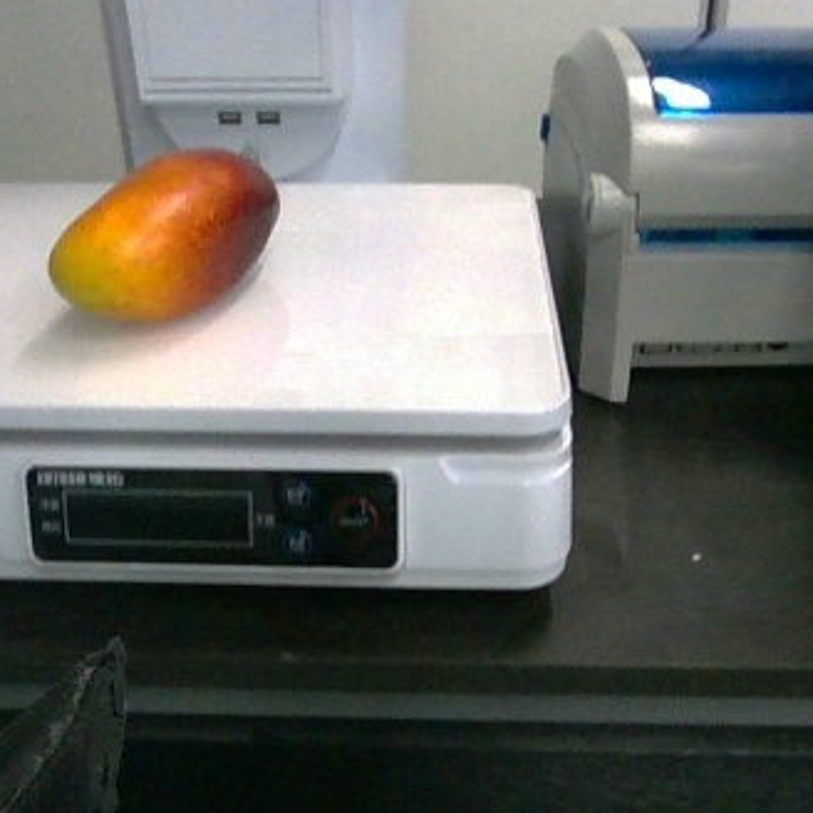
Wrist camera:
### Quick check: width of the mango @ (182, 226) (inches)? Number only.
2.3

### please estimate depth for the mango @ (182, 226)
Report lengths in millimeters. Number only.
383

